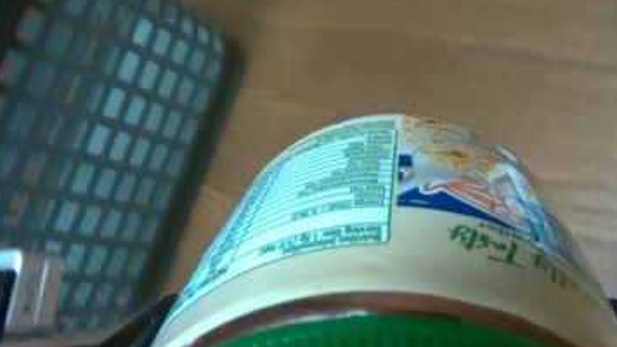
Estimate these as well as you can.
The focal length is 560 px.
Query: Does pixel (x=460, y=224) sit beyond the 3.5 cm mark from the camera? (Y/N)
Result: Y
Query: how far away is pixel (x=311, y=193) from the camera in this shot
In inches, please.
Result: 3.5 in
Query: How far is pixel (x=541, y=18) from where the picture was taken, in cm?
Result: 44.1 cm
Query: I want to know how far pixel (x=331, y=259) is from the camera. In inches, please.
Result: 2.9 in
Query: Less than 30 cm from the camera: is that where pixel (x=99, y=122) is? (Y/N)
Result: N
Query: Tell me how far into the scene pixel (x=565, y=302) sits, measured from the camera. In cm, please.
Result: 7.1 cm
